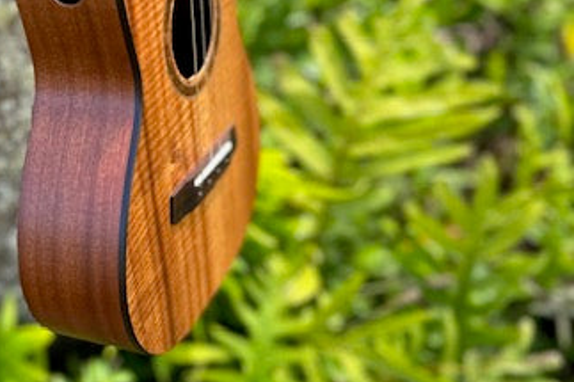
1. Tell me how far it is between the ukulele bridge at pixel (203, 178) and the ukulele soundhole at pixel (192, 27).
8.5 centimetres
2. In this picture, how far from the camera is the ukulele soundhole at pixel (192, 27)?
88.0 centimetres
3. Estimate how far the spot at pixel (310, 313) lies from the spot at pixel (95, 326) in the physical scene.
36.7 centimetres
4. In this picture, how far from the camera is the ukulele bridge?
89.5 centimetres
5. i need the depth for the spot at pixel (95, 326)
82.7 centimetres
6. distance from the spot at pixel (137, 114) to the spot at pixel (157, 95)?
2.4 centimetres
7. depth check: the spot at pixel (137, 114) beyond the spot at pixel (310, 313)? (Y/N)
N
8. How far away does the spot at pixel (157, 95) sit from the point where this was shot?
83.2 centimetres
